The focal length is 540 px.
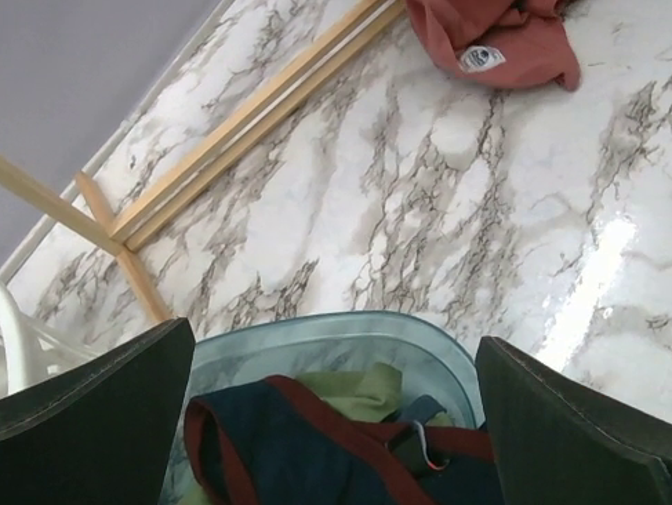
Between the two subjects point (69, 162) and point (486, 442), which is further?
point (69, 162)

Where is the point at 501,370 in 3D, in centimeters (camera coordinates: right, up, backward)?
(3.8, -2.7, -12.1)

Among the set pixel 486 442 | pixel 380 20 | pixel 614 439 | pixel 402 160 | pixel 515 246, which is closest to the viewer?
pixel 614 439

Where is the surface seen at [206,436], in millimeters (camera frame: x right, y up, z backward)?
(-85, -121, -350)

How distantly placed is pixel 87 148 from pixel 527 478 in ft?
2.227

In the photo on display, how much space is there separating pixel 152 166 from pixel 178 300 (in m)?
0.182

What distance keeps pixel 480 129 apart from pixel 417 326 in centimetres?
22.4

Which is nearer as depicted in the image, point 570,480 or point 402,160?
point 570,480

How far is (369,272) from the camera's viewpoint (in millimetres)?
448

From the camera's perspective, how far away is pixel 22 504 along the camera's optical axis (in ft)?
0.251

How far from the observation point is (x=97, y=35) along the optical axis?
0.624m

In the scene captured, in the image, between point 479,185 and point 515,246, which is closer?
point 515,246

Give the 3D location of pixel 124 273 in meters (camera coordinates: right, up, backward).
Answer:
(-0.200, -0.021, -0.516)

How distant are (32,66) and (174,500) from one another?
482 mm

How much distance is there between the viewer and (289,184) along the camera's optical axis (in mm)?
524

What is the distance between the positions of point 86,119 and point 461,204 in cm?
46.4

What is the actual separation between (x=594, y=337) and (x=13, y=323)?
0.376 m

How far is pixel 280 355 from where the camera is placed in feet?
1.204

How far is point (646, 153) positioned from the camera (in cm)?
40.6

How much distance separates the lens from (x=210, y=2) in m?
0.706

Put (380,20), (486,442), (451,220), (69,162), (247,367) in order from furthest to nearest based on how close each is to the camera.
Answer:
(69,162) → (380,20) → (451,220) → (247,367) → (486,442)

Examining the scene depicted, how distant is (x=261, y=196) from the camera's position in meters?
0.530

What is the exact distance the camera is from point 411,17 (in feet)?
1.595
